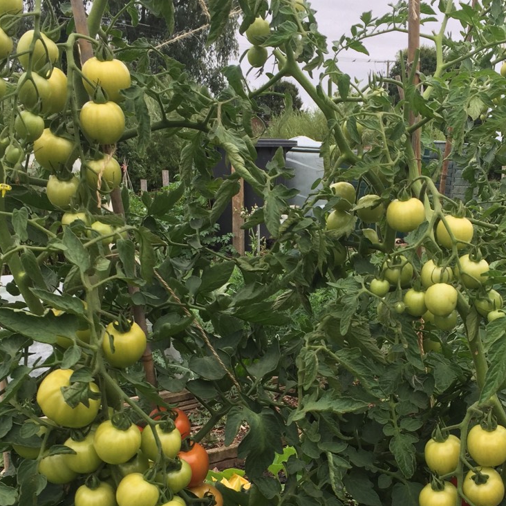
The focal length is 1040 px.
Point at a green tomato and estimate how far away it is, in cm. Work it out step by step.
Pixel: (117, 440)
Endpoints: (102, 460), (130, 422)
Size in pixels = √((130 − 102)² + (460 − 422)²) = 47 px
Real size ≈ 5.4 cm
Depth = focal length × real size / size in pixels = 1040 × 5.4 / 47 = 119.5 cm
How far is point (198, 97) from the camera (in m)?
1.355
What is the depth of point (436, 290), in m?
1.248
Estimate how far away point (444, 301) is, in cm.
124.4
